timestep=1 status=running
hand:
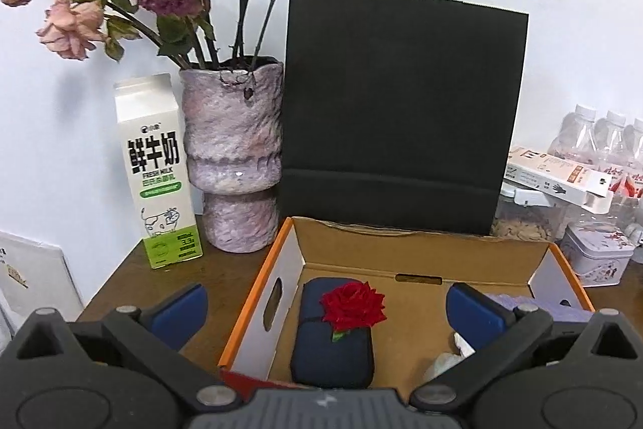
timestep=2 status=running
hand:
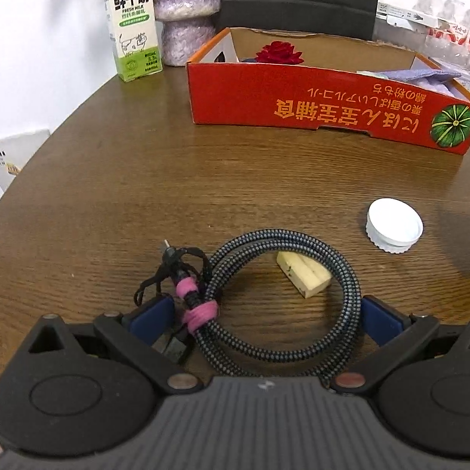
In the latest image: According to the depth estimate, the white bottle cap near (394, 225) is 7.0 inches from the camera.
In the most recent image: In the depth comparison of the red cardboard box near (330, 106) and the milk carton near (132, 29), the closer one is the red cardboard box.
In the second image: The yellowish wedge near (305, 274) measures 0.7 inches across.
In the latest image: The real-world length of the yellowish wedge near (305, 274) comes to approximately 1.2 inches.
